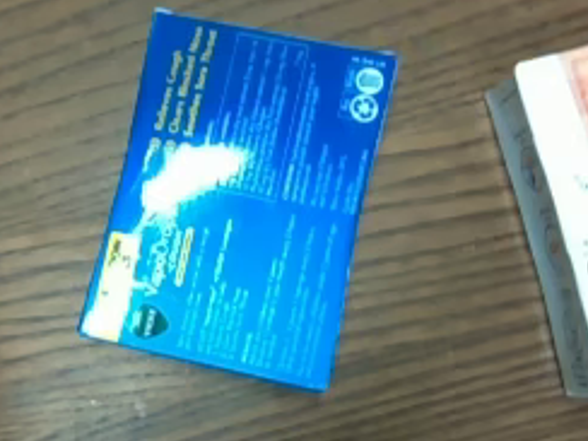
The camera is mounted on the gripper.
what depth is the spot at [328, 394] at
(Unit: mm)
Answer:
277 mm
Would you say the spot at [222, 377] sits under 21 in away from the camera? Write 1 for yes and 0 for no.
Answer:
1
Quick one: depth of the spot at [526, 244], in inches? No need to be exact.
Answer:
11 in
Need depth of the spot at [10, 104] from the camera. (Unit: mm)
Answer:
284 mm
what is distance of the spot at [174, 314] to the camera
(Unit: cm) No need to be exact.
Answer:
25 cm
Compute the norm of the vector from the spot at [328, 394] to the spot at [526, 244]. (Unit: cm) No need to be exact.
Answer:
9 cm
